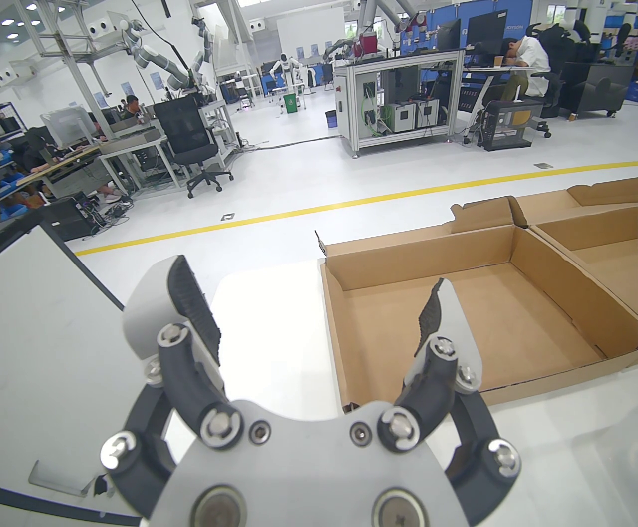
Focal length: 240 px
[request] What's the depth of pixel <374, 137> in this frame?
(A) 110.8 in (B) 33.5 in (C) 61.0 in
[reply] (A) 110.8 in
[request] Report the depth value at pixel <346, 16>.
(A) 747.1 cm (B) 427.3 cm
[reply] (B) 427.3 cm
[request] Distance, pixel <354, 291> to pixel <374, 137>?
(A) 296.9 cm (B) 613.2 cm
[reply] (A) 296.9 cm
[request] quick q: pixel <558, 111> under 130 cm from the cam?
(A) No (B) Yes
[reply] (A) No
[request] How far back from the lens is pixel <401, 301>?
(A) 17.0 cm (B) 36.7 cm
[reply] (B) 36.7 cm
